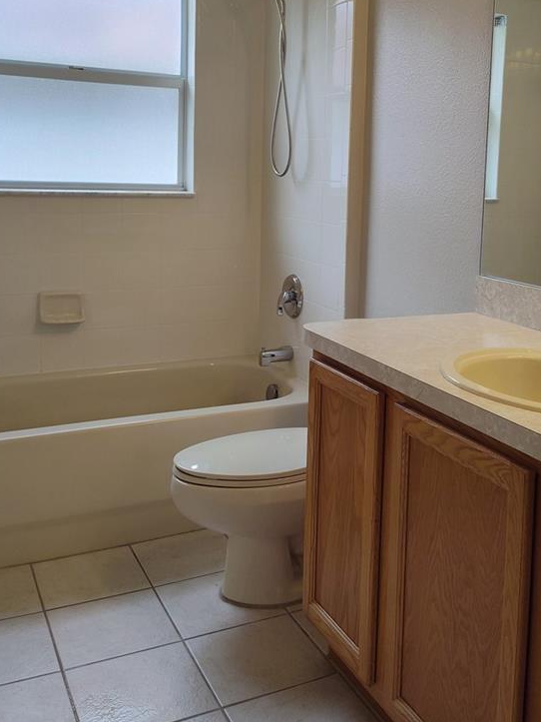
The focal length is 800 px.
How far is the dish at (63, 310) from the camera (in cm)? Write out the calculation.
Edges: (36, 310), (84, 310)
True size ≈ 18.7 cm
Size in the image = 84 - 36 = 48 px
Depth = focal length × true size / size in the image = 800 × 18.7 / 48 = 311.7 cm
